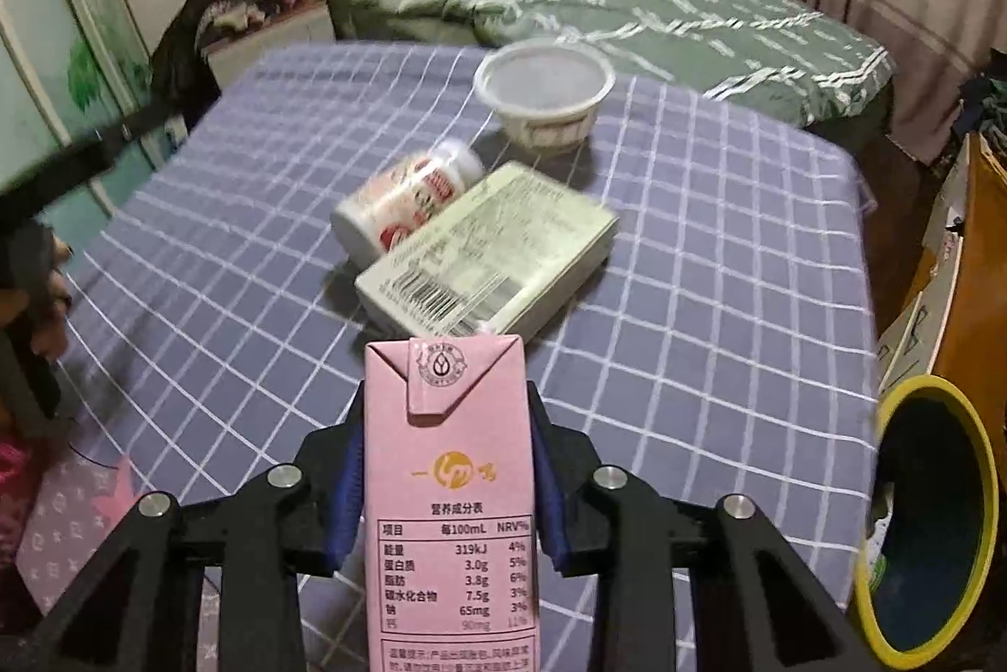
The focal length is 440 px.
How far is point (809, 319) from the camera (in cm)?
18.7
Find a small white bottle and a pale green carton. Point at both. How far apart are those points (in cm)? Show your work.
Small white bottle: at (407, 198), depth ≈ 22.2 cm
Pale green carton: at (493, 255), depth ≈ 20.7 cm
Gap in the image plane ≈ 5.2 cm
Depth gap = 22.2 - 20.7 = 1.5 cm
Total distance = √(gap in the image plane² + depth gap²) = √(5.2² + 1.5²) = 5.4 cm
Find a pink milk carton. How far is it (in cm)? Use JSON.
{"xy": [450, 534], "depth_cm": 8.3}
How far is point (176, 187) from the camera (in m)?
0.354
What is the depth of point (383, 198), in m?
0.221
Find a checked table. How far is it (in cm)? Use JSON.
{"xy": [735, 262], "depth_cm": 21.9}
